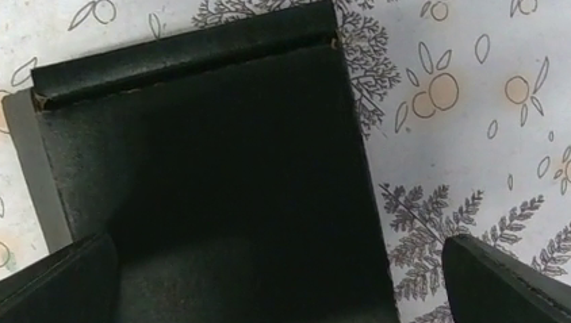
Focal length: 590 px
Range to the spot at pixel 60,322? I need it in millimetres.
Answer:
Approximately 114 millimeters.
what depth is the spot at pixel 439,50 at
I need it in millimetres.
Answer:
It's about 181 millimeters away.
Which is nearest the camera out of the spot at pixel 470,268 and the spot at pixel 115,288?
Answer:
I'd say the spot at pixel 470,268.
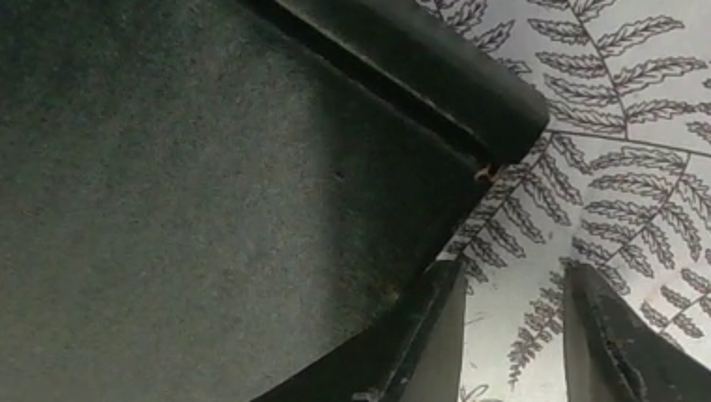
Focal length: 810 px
Range to the spot at pixel 350,156? I need it in millimetres.
Answer:
Approximately 120 millimeters.
what depth is the spot at pixel 238,141 at
I need it in millimetres.
Answer:
It's about 123 millimeters away.
